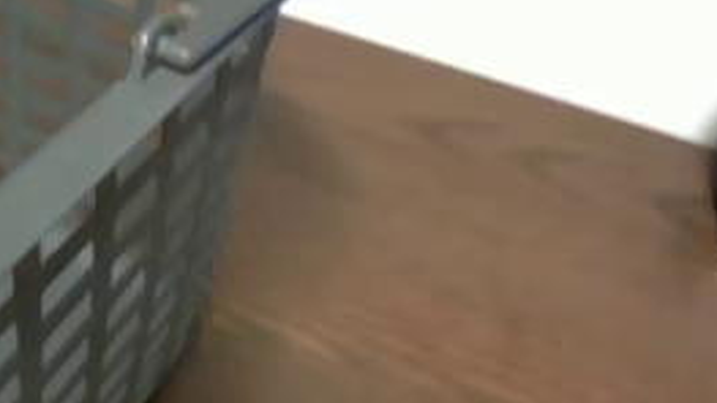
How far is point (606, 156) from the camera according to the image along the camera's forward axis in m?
0.717

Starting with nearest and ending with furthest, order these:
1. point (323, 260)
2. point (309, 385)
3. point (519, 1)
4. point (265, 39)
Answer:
point (265, 39), point (309, 385), point (323, 260), point (519, 1)

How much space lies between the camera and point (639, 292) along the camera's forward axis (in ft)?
1.980

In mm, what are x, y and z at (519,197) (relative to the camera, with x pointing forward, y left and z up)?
(657, -120, 3)

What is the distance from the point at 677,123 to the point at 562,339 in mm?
288

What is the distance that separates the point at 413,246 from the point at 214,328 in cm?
15.2

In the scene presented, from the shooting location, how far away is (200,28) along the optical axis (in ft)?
0.792

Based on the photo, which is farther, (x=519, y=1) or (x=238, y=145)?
(x=519, y=1)

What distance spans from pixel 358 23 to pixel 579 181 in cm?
23.7

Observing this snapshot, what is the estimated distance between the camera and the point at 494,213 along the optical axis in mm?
636

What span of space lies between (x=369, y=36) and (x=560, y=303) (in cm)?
31.4

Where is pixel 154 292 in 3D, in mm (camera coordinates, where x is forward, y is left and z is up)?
(344, 79, -36)

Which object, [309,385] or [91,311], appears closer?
[91,311]

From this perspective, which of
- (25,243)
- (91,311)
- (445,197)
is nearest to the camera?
(25,243)

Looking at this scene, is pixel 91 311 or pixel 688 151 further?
pixel 688 151

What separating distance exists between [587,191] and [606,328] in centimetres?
13.8

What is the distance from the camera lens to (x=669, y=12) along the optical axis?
0.701m

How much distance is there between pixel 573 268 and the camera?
0.609 m

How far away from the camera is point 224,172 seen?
0.357m

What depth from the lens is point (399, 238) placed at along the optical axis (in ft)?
1.968

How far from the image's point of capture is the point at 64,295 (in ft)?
0.826

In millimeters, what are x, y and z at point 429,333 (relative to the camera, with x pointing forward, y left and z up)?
(542, -44, -82)

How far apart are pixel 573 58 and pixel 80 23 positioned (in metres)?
0.448
